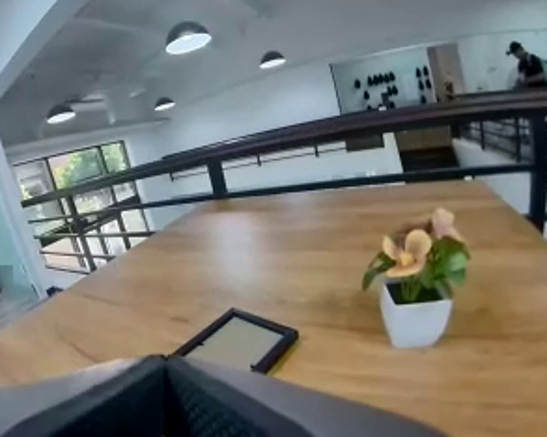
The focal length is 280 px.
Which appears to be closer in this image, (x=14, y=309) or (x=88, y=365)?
(x=88, y=365)

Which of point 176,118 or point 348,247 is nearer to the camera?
point 348,247

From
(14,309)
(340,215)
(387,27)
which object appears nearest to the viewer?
(340,215)

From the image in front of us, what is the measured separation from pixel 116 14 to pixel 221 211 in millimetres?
4063

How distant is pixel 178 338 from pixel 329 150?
6098 millimetres

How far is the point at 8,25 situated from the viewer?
1251 millimetres

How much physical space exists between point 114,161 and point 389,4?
6.416m

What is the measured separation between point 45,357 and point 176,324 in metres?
0.226

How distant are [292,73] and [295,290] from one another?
244.49 inches

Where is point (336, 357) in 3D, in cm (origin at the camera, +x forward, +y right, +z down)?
(32.6, 8.1, 15.8)

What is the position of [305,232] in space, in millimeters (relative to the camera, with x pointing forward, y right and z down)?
(701, 76, 33)

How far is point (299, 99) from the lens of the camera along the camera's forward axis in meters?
5.940

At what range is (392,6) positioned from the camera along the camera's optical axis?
15.471ft

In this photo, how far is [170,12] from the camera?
3654 mm

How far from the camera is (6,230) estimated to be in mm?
1780

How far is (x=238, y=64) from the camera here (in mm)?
5569

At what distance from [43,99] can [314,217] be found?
17.380 feet

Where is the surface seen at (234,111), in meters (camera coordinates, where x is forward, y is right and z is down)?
(6.196, -0.781, -2.424)

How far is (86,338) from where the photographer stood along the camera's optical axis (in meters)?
0.368

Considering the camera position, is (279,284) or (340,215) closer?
(279,284)

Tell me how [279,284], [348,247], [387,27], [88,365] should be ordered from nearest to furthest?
[88,365] → [279,284] → [348,247] → [387,27]

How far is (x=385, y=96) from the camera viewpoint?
609.3 cm

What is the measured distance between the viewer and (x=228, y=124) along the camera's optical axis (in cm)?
628.8
